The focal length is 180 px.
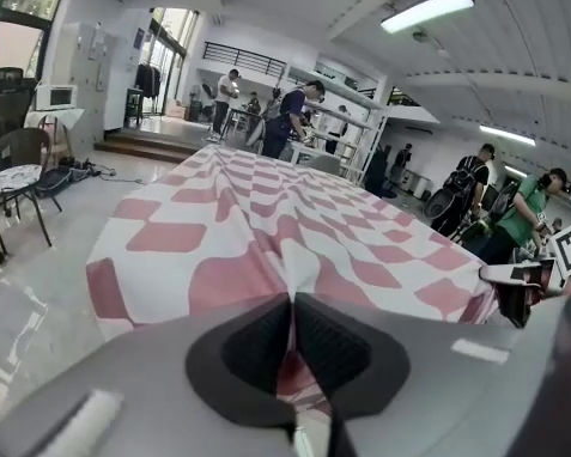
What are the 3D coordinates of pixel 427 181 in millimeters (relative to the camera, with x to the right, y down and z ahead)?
(4768, -1456, 4920)

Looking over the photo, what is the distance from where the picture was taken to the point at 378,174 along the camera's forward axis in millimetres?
3172

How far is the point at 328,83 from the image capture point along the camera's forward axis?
2308 millimetres

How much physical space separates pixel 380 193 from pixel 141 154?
168.01 inches

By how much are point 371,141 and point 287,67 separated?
7.271 ft

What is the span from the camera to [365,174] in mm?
3210

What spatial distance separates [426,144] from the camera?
4.791m

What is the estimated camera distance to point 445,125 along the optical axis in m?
3.447

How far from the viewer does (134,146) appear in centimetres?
230.7

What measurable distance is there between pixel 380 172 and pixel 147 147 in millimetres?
4263

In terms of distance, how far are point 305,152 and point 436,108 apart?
4.138m

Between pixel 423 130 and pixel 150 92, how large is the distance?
8417 mm

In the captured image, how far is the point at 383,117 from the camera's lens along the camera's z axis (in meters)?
2.864

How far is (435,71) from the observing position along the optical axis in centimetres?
189.4

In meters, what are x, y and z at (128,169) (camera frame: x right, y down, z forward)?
(-2.081, -0.714, 1.864)

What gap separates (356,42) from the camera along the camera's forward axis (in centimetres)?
209.8

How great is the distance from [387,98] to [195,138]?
4160mm

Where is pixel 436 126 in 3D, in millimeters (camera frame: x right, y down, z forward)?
(4771, -3074, 4062)
